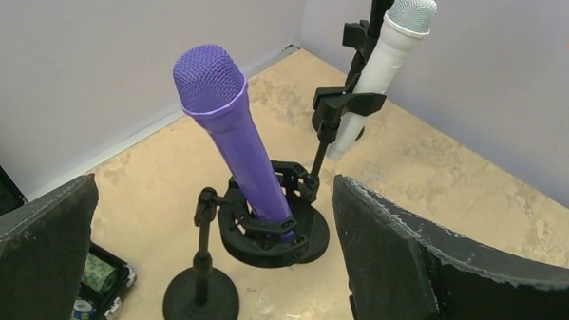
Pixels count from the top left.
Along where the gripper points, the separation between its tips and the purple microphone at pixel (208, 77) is 114 millimeters.
